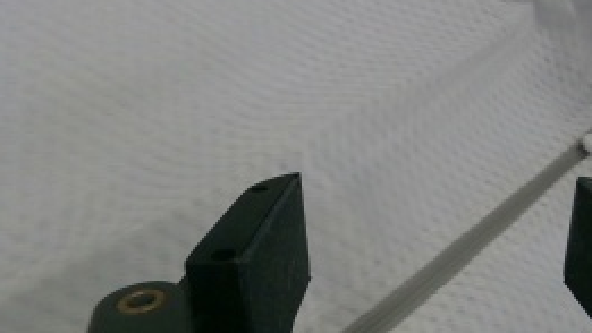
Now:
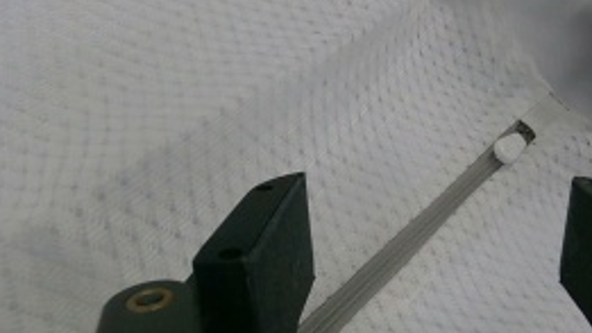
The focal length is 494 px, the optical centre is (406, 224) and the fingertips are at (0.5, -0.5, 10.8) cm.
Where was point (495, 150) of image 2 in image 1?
[583, 142]
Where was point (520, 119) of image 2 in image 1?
out of view
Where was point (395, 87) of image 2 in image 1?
[500, 93]
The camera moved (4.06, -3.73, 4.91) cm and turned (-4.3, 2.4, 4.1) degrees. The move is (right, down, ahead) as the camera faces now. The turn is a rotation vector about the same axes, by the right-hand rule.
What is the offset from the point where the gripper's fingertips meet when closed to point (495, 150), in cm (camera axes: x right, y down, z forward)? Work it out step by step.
Match in image 1: (583, 142)
Lens distortion: small
Without the rotation = (583, 142) rotated by (4.3, -2.4, -4.1) degrees = (555, 93)
Disparity in x = 555 − 495 = 60 px
Pixels from centre = 555 − 406 = 149 px
Depth = (focal length × move right − pixels from centre × move ahead) ÷ disparity = (494 × 4.06 − 149 × 4.91) ÷ 60 = (2005.64 − 731.59) ÷ 60 = 1274.05 ÷ 60 = 21.2 cm
Right of the camera = (x − centre x) × depth ÷ focal length = (495 − 406) × 21.2 ÷ 494 = 3.8 cm
Down from the camera = (y − centre y) × depth ÷ focal length = (150 − 224) × 21.2 ÷ 494 = -3.2 cm
From the fingertips = (right, down, depth) − fingertips = (3.8, -3.2, 21.2) − (0.5, -0.5, 10.8) = (3.3, -2.7, 10.4) cm
If I closed now, would that point be between the fingertips? no
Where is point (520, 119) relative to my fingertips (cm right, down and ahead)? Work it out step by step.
Match in image 1: out of view, so can't triangulate
Estimated depth ≈ 22.7 cm
Right of the camera = (x − centre x) × depth ÷ focal length = (520 − 406) × 22.7 ÷ 494 = 5.2 cm
Down from the camera = (y − centre y) × depth ÷ focal length = (119 − 224) × 22.7 ÷ 494 = -4.8 cm
From the fingertips = (right, down, depth) − fingertips = (5.2, -4.8, 22.7) − (0.5, -0.5, 10.8) = (4.7, -4.3, 11.9) cm
If I closed now, would that point be between the fingertips? no
